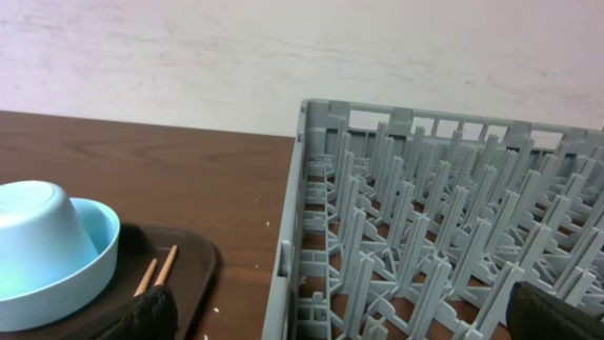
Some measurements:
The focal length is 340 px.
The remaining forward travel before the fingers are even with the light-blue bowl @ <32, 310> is 103mm.
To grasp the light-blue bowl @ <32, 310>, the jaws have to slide left.
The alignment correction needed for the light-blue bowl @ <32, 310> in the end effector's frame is 208mm left and 102mm down.
